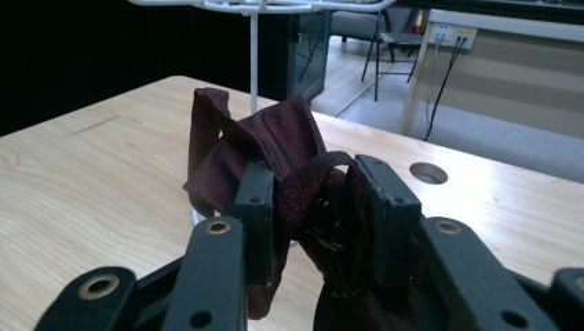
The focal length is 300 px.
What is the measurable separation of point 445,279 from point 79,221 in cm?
34.8

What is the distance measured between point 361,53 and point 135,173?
3.486m

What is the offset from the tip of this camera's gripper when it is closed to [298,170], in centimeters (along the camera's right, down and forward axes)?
(-0.7, -0.5, -2.0)

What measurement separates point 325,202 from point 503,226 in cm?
32.1

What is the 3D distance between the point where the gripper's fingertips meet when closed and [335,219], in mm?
24

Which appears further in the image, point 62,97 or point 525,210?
point 62,97

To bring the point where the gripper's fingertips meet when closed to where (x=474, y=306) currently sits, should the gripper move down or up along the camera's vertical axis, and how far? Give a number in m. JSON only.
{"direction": "down", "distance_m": 0.016}

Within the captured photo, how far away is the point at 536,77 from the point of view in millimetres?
1198

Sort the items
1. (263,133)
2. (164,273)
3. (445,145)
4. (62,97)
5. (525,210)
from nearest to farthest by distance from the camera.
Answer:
1. (164,273)
2. (263,133)
3. (525,210)
4. (62,97)
5. (445,145)

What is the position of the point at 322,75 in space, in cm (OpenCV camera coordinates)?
(25.7, -73.2, 243.9)

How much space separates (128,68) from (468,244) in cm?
133.3

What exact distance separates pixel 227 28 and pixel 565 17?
50.00 inches

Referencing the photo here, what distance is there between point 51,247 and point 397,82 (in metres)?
2.779

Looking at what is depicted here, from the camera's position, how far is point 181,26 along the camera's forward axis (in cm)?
130.7

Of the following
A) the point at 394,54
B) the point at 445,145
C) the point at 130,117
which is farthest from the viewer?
the point at 394,54

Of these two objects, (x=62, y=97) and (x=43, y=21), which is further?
(x=62, y=97)

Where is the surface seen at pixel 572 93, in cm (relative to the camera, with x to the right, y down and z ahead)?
(110.6, -28.4, 117.2)

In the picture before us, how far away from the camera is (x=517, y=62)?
1.198 metres

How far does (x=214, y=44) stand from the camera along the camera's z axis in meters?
1.454

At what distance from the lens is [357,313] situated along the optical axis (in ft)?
0.287

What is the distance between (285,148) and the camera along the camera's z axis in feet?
0.375

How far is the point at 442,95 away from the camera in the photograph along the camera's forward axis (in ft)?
4.582

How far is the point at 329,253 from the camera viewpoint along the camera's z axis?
8.9 centimetres

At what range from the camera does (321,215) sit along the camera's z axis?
0.304 ft

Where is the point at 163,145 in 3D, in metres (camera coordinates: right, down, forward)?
(-0.182, -0.028, 0.424)

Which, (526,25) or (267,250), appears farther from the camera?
(526,25)

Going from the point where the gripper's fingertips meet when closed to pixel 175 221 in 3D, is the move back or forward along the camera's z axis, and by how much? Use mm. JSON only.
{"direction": "forward", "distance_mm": 195}
